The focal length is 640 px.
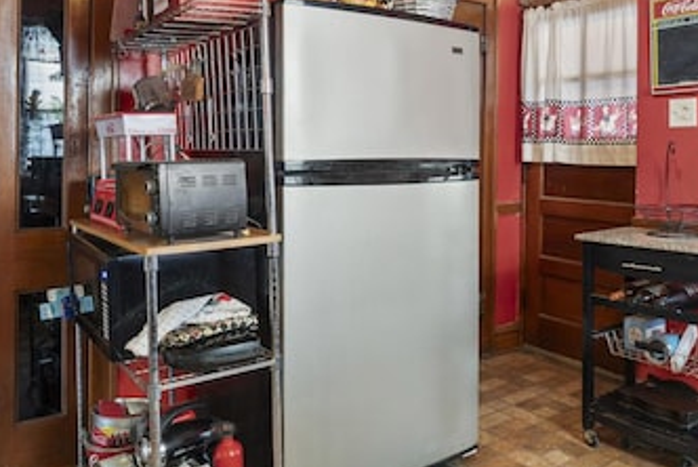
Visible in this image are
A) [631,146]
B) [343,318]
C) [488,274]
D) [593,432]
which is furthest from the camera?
[488,274]

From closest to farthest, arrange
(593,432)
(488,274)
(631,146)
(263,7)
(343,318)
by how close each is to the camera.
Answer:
1. (263,7)
2. (343,318)
3. (593,432)
4. (631,146)
5. (488,274)

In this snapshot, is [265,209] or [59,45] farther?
[59,45]

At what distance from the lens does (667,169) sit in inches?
112

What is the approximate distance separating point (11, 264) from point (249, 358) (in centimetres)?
124

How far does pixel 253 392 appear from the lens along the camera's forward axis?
7.44 ft

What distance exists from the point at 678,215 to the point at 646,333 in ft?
1.75

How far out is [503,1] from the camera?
3.85m

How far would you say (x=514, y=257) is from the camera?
409 cm

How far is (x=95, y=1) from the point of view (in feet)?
8.48

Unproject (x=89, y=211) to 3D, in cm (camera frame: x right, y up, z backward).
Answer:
(-94, 9, -241)

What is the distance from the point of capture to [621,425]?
2.65 metres

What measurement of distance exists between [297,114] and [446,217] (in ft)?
2.42

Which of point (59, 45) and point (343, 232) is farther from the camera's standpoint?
point (59, 45)

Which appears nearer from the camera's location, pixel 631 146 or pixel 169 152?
pixel 169 152

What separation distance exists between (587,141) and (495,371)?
1.44 meters

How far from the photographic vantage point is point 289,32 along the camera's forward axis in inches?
77.7

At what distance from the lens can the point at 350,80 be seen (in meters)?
2.11

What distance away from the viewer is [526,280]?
163 inches

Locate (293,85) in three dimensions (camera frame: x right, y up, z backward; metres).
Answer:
(-0.17, 0.48, -2.00)

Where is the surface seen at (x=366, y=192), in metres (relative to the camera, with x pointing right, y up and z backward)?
(0.07, 0.15, -2.18)

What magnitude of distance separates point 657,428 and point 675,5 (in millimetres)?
1835

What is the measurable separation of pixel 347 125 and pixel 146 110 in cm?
81
